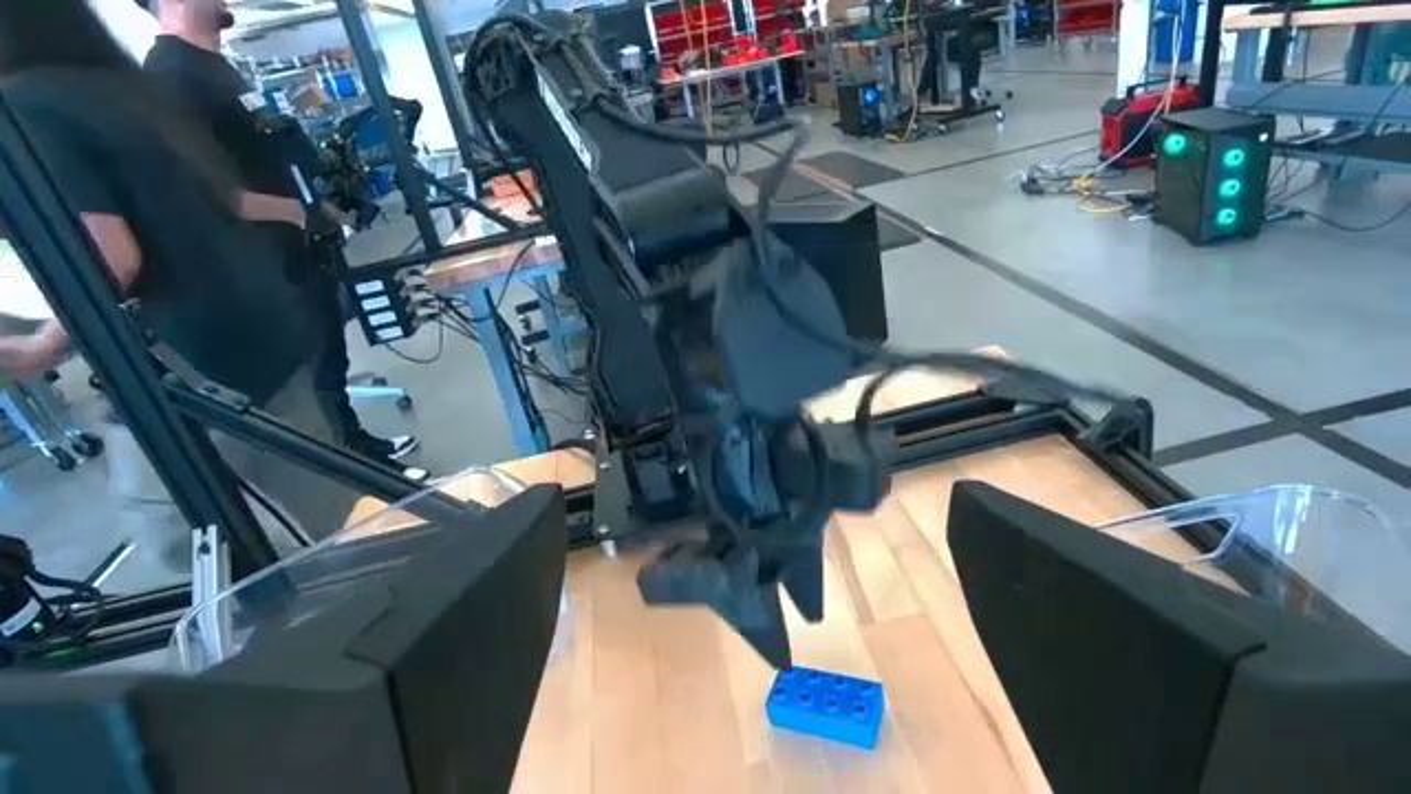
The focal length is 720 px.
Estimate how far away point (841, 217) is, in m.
2.532
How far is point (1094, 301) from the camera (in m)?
2.832
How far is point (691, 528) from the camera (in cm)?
62.9
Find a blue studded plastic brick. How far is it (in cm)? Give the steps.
Location: (825, 704)
Opposite edges: (771, 691), (880, 717)
Span in the image = sqrt((880 - 771)**2 + (717 - 691)**2) = 112 px
True span ~ 6.7 cm
Distance from the camera = focal length * true span / span in the image = 720 * 6.7 / 112 = 43.1 cm
